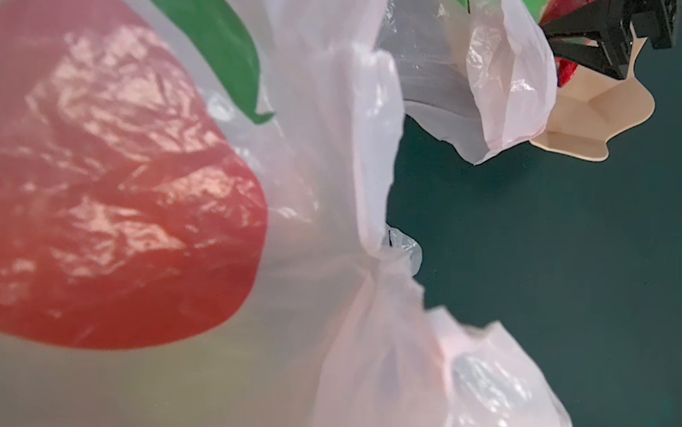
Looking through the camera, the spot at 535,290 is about 38 cm away.
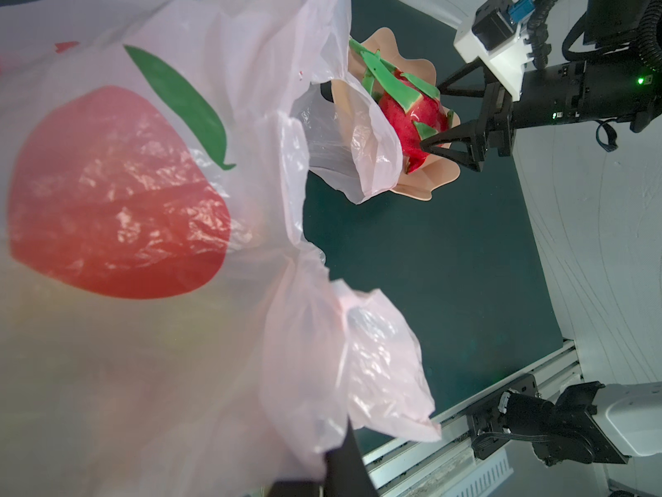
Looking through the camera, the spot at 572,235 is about 63 cm away.
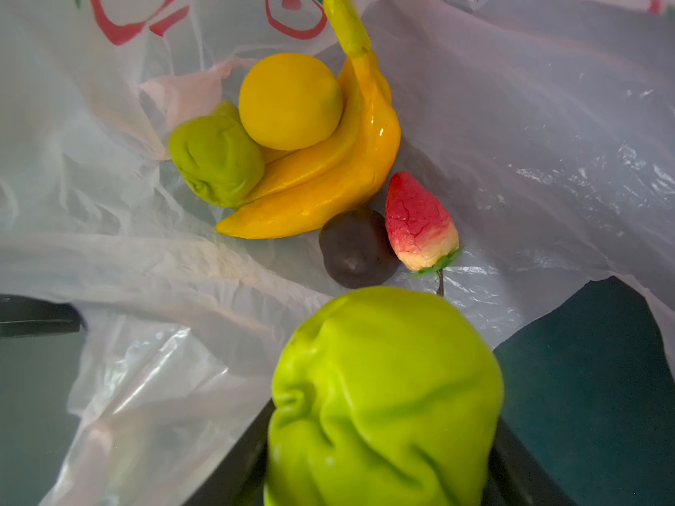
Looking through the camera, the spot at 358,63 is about 17 cm away.
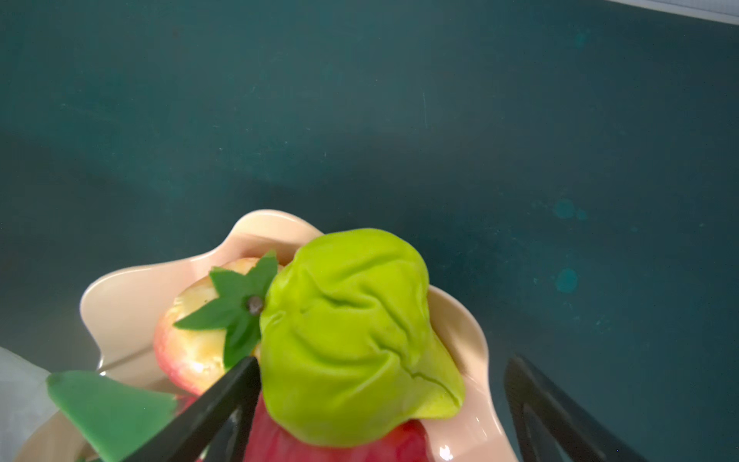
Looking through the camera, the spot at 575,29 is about 18 cm away.
